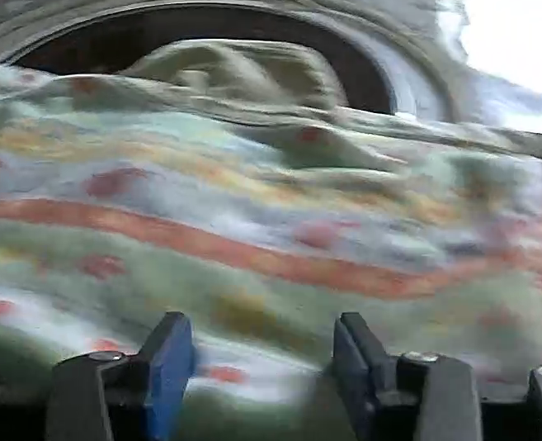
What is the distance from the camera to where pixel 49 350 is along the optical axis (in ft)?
0.519

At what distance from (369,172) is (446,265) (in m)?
0.051

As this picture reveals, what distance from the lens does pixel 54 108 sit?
261mm

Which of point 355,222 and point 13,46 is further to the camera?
point 13,46

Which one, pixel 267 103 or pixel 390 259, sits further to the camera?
pixel 267 103

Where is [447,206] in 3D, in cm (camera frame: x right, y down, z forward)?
(6.2, -0.4, 20.9)

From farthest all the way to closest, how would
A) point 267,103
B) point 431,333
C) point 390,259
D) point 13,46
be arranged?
point 13,46, point 267,103, point 390,259, point 431,333

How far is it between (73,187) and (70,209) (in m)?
0.013

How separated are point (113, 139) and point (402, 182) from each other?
0.115m

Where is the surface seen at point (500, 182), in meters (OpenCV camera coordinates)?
(0.085, -0.013, 0.217)

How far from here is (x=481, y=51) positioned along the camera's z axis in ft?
1.122

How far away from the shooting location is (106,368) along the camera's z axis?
93 millimetres

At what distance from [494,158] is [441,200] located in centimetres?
3.5

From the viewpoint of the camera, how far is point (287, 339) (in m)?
0.171

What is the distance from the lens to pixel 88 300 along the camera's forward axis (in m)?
0.180

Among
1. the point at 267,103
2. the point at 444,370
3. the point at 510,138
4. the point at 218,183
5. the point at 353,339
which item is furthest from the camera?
the point at 267,103

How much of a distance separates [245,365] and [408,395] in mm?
72

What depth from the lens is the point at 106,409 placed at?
87 mm

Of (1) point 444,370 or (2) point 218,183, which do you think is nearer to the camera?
(1) point 444,370

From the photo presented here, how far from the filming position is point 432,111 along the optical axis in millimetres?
295

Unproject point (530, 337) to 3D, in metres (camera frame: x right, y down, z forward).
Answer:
(0.072, 0.033, 0.158)

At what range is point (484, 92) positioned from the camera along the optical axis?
0.305m

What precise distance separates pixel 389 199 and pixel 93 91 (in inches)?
5.62
